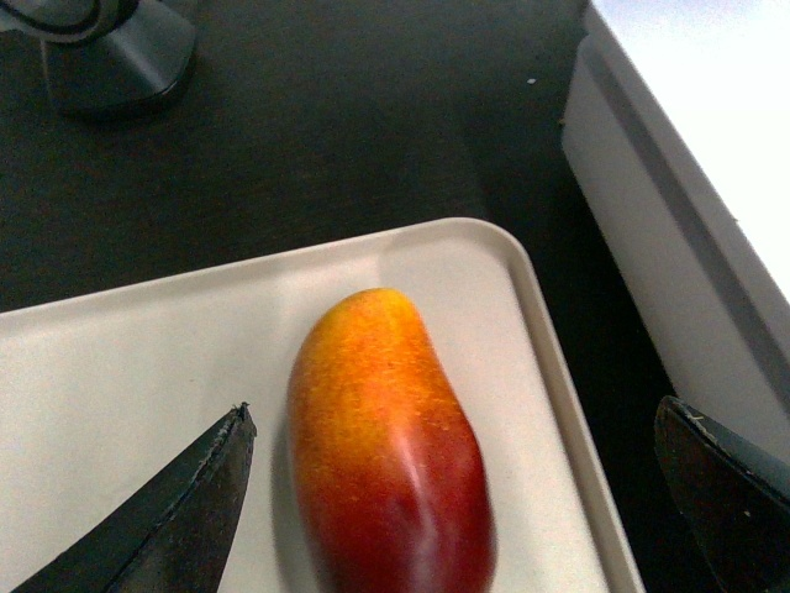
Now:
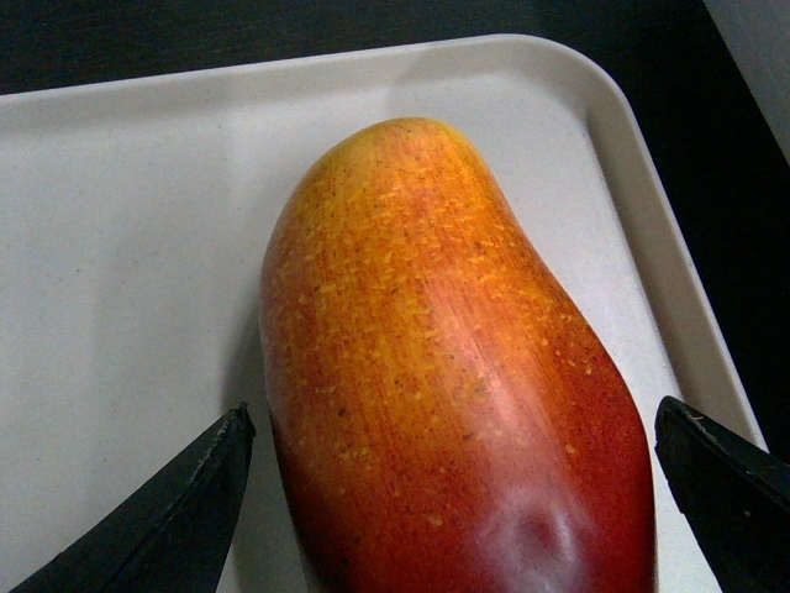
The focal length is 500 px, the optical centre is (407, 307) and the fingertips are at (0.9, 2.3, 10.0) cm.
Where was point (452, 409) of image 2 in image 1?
[364, 445]
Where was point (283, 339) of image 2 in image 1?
[294, 415]
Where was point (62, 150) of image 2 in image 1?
[186, 307]
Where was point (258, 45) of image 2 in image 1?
[301, 230]
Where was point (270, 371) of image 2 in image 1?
[289, 432]
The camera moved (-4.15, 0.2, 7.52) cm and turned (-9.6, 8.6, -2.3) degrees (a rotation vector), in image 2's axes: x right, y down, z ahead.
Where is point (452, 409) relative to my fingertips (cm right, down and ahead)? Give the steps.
Same point in image 1: (364, 445)
Lens distortion: small
Without the rotation = (364, 445) rotated by (9.6, -8.6, 2.3) degrees = (285, 357)
Shift in x = 285 − 452 = -167 px
Pixels from centre = 285 − 407 = -122 px
Depth = (focal length × move right − pixels from centre × move ahead) / shift = (500 × (-4.15) − (-122) × 7.52) / (-167) = (-2075 − (-917.44)) / (-167) = -1157.56 / (-167) = 6.9 cm
Right of the camera = (x − centre x) × depth / focal length = (452 − 407) × 6.9 / 500 = 0.6 cm
Down from the camera = (y − centre y) × depth / focal length = (409 − 307) × 6.9 / 500 = 1.4 cm
Offset = (right, down, depth) − fingertips = (0.6, 1.4, 6.9) − (0.9, 2.3, 10.0) = (-0.3, -0.9, -3.1) cm
Would the fingertips close on that exact spot? no
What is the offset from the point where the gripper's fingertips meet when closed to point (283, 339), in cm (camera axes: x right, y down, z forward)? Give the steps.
Same point in image 1: (294, 415)
Lens distortion: small
Without the rotation = (294, 415) rotated by (9.6, -8.6, 2.3) degrees = (212, 326)
Shift in x = 212 − 283 = -71 px
Pixels from centre = 212 − 407 = -195 px
Depth = (focal length × move right − pixels from centre × move ahead) / shift = (500 × (-4.15) − (-195) × 7.52) / (-71) = (-2075 − (-1466.4)) / (-71) = -608.6 / (-71) = 8.6 cm
Right of the camera = (x − centre x) × depth / focal length = (283 − 407) × 8.6 / 500 = -2.1 cm
Down from the camera = (y − centre y) × depth / focal length = (339 − 307) × 8.6 / 500 = 0.6 cm
Offset = (right, down, depth) − fingertips = (-2.1, 0.6, 8.6) − (0.9, 2.3, 10.0) = (-3.0, -1.7, -1.4) cm
Would the fingertips close on that exact spot? no
